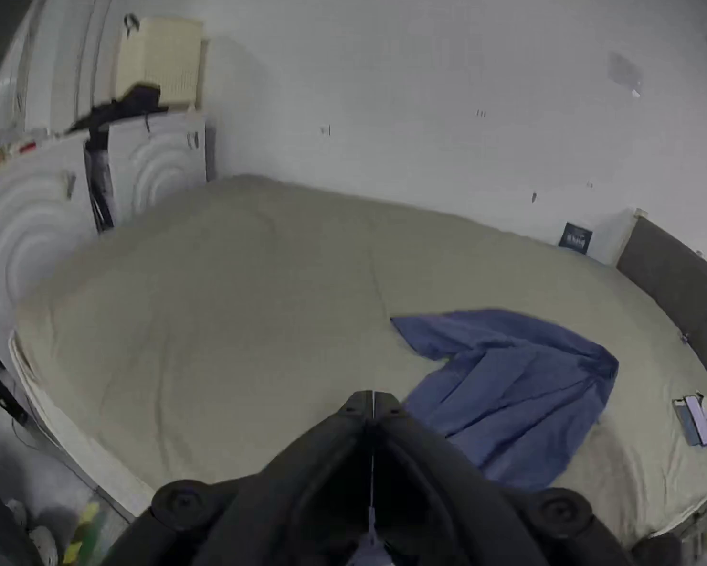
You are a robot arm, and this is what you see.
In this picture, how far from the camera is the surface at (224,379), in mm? 323mm
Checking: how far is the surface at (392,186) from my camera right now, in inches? 44.5in
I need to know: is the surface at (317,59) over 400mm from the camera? yes
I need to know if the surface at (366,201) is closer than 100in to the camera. yes
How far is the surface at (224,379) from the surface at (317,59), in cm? 122.6cm
